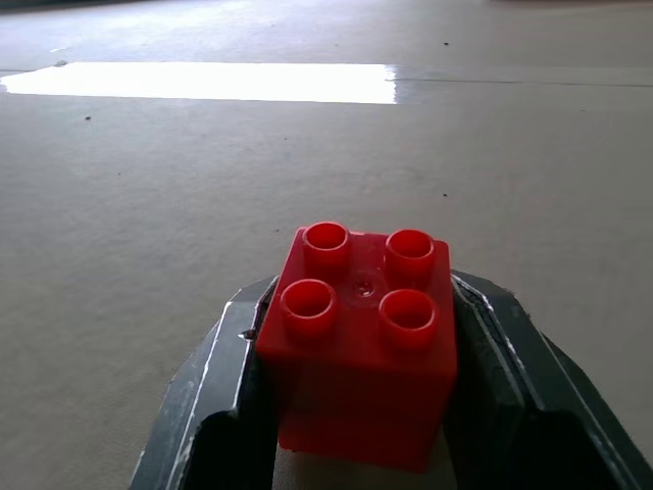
By my estimate, pixel 249,309 is 7.6 centimetres from the camera.
From the lens, the red cube located at 359,342 is about 6.5 centimetres away.
The actual distance between the red cube located at 359,342 and pixel 208,204 is close to 10.8 centimetres.
From the viewpoint of this photo, pixel 208,204 is 15.6 centimetres away.
The depth of pixel 242,56 is 28.4 centimetres.
In this photo, of pixel 465,170 and pixel 597,351, the more distant one is pixel 465,170.
From the viewpoint of this photo, pixel 338,146 is 18.0 centimetres away.
Looking through the camera, pixel 410,302 is about 6.6 centimetres away.
